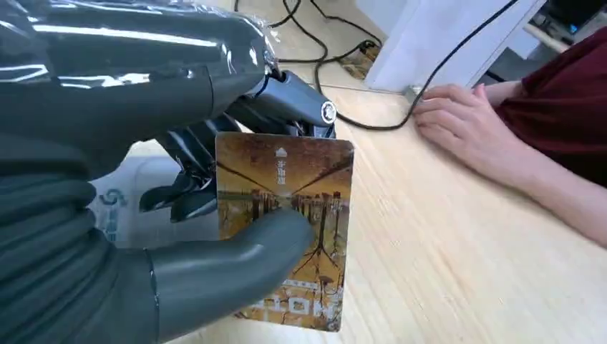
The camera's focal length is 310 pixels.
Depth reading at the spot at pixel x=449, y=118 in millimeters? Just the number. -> 439
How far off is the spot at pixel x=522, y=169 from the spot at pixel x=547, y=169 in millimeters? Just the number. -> 38
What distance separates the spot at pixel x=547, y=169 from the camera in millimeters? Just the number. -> 436
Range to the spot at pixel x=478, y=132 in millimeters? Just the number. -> 434
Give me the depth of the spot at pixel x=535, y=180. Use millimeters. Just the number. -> 435
